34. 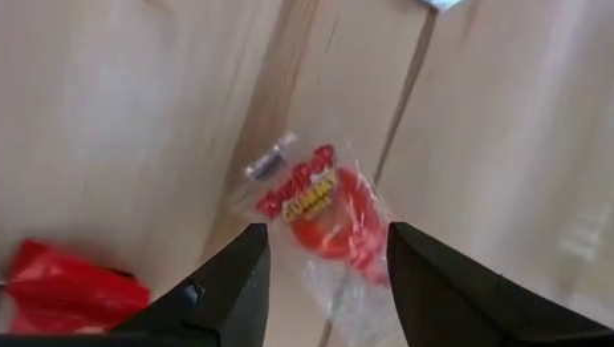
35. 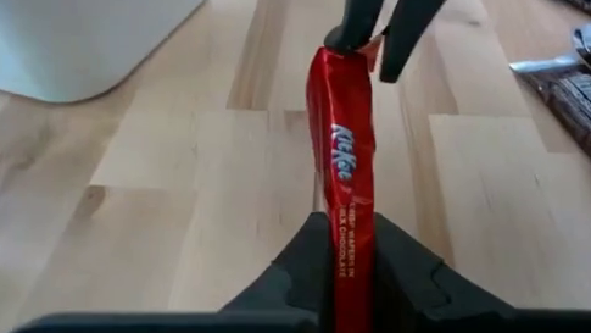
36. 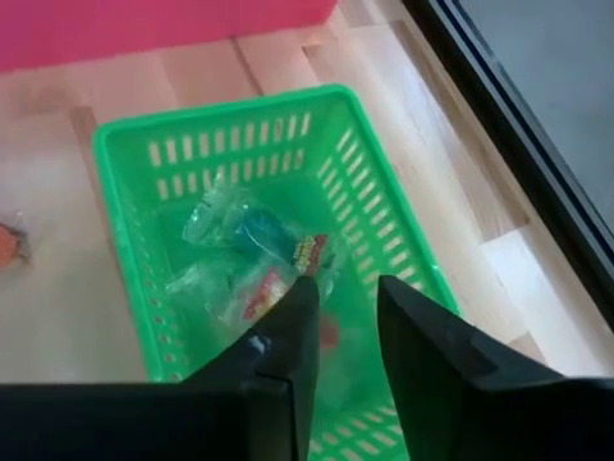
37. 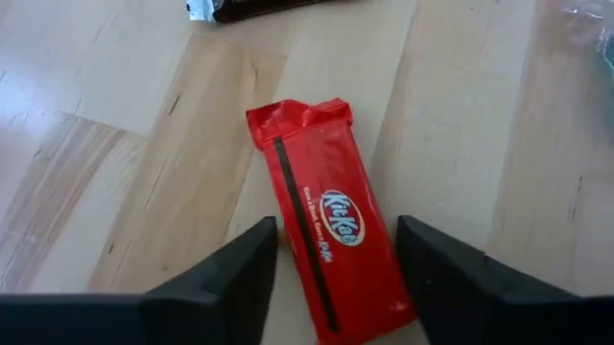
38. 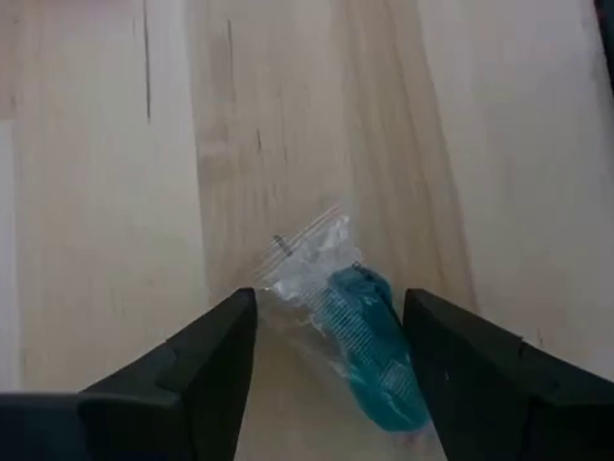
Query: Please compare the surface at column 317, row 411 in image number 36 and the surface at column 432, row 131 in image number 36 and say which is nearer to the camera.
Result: The surface at column 317, row 411 in image number 36.
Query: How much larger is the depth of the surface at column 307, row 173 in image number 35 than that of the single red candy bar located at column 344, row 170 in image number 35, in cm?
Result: 6.3 centimeters.
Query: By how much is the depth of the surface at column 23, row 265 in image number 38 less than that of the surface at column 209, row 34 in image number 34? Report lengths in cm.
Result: 2.1 centimeters.
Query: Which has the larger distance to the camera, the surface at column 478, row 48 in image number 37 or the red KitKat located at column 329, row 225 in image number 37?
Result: The surface at column 478, row 48 in image number 37.
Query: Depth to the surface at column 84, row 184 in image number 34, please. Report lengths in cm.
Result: 11.6 centimeters.
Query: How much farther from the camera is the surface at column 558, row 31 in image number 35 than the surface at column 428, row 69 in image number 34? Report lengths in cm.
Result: 6.5 centimeters.
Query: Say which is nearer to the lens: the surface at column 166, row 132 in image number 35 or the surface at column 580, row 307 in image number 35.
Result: The surface at column 580, row 307 in image number 35.
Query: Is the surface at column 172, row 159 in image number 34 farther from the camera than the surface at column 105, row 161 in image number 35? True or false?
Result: False.
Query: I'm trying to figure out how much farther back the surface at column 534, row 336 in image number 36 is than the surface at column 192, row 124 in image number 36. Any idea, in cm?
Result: 5.6 centimeters.
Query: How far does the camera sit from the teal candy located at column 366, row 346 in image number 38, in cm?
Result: 10.2 centimeters.
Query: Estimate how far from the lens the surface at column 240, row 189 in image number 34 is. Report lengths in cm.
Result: 12.6 centimeters.
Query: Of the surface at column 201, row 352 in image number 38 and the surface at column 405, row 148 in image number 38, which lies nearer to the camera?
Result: The surface at column 201, row 352 in image number 38.
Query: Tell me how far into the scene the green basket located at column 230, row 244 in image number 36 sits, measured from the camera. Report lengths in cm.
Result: 20.5 centimeters.
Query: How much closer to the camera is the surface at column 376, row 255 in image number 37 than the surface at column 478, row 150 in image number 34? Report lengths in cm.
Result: 4.5 centimeters.
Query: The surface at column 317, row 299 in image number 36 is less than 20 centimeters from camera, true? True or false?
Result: True.
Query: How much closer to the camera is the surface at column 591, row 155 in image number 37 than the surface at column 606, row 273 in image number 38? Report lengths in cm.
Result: 2.1 centimeters.
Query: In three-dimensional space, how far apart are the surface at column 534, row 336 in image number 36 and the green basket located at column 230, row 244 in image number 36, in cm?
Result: 17.3 centimeters.
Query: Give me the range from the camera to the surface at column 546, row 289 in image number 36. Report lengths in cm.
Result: 24.0 centimeters.
